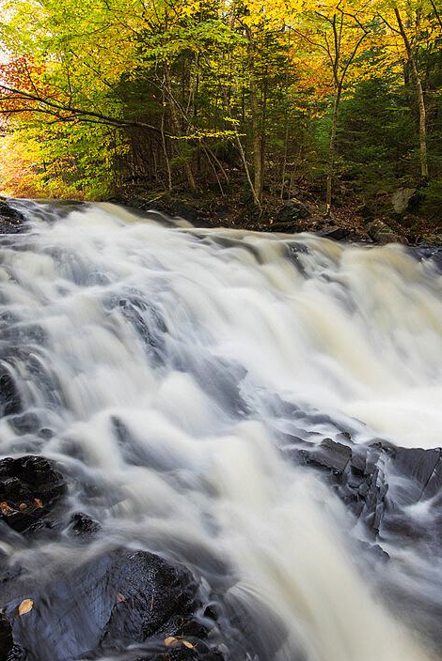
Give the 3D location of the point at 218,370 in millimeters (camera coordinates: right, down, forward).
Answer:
(-34, 466, 5353)

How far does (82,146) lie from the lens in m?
11.4

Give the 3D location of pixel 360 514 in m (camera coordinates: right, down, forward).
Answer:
(1.05, 1.40, 3.53)

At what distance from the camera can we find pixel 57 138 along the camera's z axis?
1235cm

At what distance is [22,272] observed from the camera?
6402mm

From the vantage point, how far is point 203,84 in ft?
37.3

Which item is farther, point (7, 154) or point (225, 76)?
point (7, 154)

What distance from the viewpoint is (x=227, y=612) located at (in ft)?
8.51

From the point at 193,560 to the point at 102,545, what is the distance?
58 cm

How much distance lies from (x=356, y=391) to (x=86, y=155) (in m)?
9.83

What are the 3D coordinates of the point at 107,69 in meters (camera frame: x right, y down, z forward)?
(-2.60, -5.95, 10.63)

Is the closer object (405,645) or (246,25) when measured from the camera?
(405,645)

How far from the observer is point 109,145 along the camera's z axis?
12596 millimetres

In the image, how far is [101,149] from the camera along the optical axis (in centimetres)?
1210

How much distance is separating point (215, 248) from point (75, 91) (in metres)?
5.22

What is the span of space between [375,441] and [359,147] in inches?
402

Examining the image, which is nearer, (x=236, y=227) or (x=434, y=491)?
(x=434, y=491)

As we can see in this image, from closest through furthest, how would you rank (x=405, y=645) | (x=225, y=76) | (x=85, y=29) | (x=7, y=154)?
(x=405, y=645)
(x=85, y=29)
(x=225, y=76)
(x=7, y=154)

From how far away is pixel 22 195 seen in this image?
68.0ft

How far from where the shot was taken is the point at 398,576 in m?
3.17

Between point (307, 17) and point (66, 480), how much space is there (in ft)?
33.3

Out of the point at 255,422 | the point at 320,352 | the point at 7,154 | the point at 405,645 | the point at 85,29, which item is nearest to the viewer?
the point at 405,645

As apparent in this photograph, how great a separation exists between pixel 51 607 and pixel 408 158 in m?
12.4
